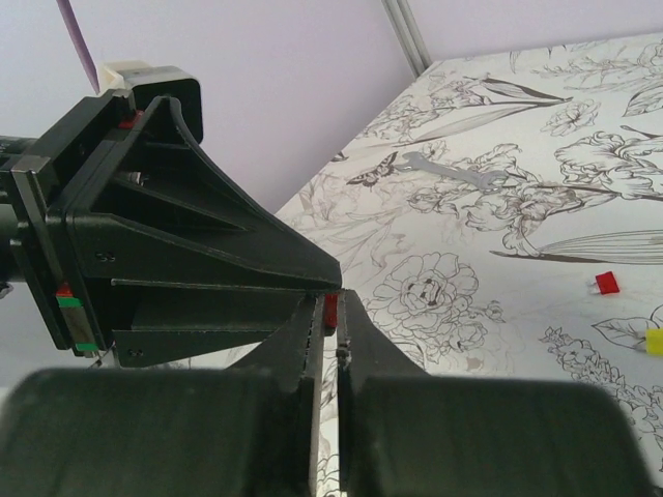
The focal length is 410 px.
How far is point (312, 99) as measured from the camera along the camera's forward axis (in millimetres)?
724

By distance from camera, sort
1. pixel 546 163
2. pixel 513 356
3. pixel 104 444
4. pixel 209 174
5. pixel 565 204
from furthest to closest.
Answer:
pixel 546 163 → pixel 565 204 → pixel 513 356 → pixel 209 174 → pixel 104 444

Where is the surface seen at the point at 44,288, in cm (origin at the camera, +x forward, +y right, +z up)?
(12.4, -9.0, -1.2)

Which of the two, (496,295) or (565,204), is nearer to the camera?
(496,295)

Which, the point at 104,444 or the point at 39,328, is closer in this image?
the point at 104,444

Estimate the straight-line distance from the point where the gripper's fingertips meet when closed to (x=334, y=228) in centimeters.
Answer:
42.1

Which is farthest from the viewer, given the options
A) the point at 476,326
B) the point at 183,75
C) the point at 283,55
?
the point at 283,55

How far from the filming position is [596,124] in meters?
0.436

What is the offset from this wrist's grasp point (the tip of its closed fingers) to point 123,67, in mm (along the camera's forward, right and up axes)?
(66, -107, 116)

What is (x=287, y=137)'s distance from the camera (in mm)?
720

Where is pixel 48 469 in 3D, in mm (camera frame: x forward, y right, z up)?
(28, -20, -15)

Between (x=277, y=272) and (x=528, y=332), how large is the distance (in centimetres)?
26.0

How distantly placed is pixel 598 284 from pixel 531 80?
36.8 cm

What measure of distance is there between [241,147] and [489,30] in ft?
1.479

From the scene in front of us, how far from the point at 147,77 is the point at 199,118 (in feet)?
0.115

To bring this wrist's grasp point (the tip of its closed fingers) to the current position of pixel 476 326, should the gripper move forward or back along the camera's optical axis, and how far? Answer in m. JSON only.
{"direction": "forward", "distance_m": 0.198}

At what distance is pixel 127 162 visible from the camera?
0.466 feet

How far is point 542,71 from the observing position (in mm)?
560

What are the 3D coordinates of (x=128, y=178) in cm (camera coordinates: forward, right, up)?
(14.2, -7.2, 2.5)

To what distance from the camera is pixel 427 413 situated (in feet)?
0.105

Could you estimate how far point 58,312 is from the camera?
132mm

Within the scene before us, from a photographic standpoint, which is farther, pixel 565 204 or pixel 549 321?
pixel 565 204

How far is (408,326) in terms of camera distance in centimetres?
38.5

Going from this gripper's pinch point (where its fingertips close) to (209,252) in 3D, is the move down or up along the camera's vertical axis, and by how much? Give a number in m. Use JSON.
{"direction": "up", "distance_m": 0.018}

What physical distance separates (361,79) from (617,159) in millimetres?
491

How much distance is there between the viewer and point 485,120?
553mm

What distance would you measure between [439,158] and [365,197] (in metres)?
0.114
